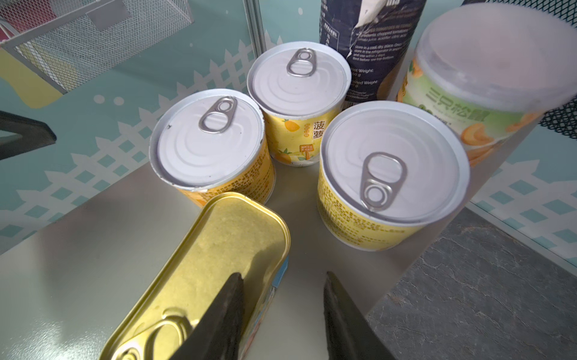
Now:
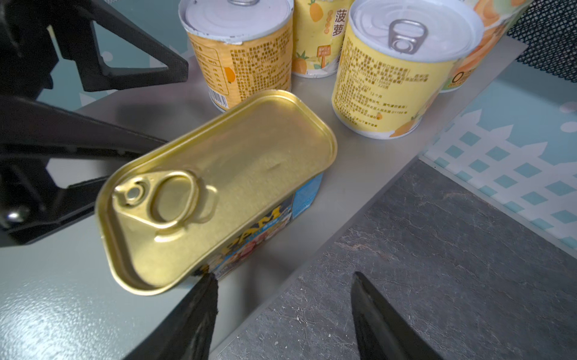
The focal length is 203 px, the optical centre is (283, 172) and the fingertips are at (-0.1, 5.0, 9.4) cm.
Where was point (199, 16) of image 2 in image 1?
[170, 150]
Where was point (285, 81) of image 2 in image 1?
[265, 187]
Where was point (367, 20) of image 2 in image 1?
[341, 151]
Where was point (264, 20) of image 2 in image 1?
[232, 153]
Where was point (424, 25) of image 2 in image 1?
[402, 162]
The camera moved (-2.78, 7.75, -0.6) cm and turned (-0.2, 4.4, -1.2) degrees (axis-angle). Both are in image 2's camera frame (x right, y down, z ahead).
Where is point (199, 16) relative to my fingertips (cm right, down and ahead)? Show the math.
Same point in image 1: (170, 150)
Lens distortion: small
With the camera's turn undone = (170, 150) rotated by (0.2, -4.4, 1.2) degrees = (149, 146)
Parallax in y = 146 - 16 = 130 px
Pixels from centre = 146 - 172 = -26 px
Depth = (focal length * move down - pixels from centre * move ahead) / parallax = (203 * 7.75 - (-26) * (-0.6)) / 130 = (1573.25 - 15.6) / 130 = 1557.65 / 130 = 12.0 cm
Right of the camera: about -5.0 cm
Down from the camera: about -8.7 cm
Offset = (right, down, depth) - fingertips = (-5.0, -8.7, 12.0) - (-0.1, 5.0, 9.4) = (-4.9, -13.7, 2.6) cm
Between the fingers? no
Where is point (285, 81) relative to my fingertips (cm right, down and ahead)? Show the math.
Same point in image 1: (265, 187)
Lens distortion: small
With the camera's turn undone = (265, 187) rotated by (0.2, -4.4, 1.2) degrees = (249, 186)
Parallax in y = 186 - 81 = 105 px
Pixels from centre = 186 - 172 = 14 px
Depth = (focal length * move down - pixels from centre * move ahead) / parallax = (203 * 7.75 - 14 * (-0.6)) / 105 = (1573.25 - (-8.4)) / 105 = 1581.65 / 105 = 15.1 cm
Right of the camera: about 0.1 cm
Down from the camera: about -6.3 cm
Offset = (right, down, depth) - fingertips = (0.1, -6.3, 15.1) - (-0.1, 5.0, 9.4) = (0.2, -11.3, 5.7) cm
Between the fingers? no
